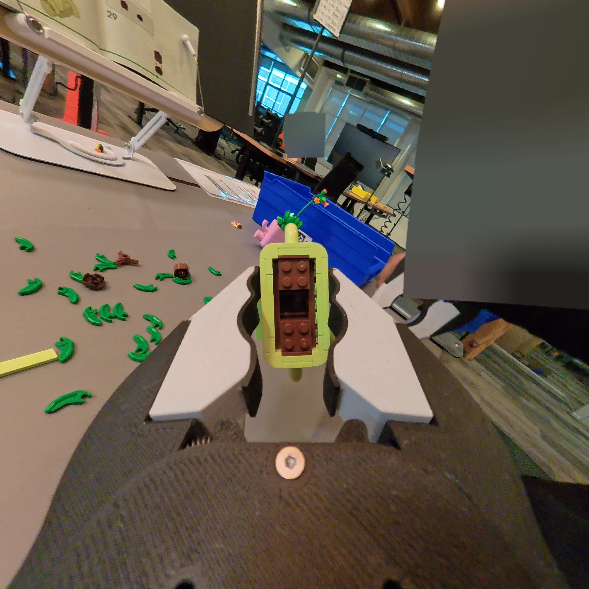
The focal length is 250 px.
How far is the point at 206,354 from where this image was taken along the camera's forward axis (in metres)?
0.079

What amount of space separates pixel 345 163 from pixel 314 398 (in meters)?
2.274

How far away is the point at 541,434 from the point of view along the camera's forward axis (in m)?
2.031

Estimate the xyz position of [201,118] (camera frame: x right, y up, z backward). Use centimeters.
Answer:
(-15.1, 28.6, -40.1)

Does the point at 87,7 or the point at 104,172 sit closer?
the point at 87,7

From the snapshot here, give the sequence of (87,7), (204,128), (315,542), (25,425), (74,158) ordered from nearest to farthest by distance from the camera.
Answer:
1. (315,542)
2. (25,425)
3. (87,7)
4. (74,158)
5. (204,128)

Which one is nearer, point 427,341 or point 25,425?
point 25,425

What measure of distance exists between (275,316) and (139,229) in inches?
10.72

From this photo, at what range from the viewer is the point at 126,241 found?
0.917ft

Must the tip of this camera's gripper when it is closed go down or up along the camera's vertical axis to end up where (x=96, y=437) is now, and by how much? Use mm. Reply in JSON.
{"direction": "down", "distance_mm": 48}

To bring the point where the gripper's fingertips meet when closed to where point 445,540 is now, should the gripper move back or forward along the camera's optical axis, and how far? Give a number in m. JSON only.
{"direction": "back", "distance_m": 0.112}

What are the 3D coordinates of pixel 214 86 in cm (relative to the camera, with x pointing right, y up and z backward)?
(-13.5, 35.1, -41.8)

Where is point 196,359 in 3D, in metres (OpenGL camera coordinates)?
(-0.031, -0.020, -0.077)

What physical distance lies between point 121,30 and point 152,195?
0.628 ft

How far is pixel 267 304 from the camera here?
128 mm

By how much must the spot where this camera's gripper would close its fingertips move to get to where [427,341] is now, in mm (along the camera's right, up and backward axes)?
(259, -107, -329)

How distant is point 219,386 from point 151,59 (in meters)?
0.463

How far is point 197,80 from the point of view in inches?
15.52

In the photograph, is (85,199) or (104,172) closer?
(85,199)

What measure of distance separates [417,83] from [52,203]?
627.8 centimetres

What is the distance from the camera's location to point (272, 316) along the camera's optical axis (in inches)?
5.07

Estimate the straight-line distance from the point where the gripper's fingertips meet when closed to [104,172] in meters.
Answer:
0.401

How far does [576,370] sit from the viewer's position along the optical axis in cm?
410.0

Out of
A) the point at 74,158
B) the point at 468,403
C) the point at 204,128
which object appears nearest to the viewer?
the point at 468,403

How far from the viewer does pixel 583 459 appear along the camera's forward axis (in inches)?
80.54

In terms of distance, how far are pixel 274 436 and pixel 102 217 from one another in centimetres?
30.7

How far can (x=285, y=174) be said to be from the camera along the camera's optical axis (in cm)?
253.4
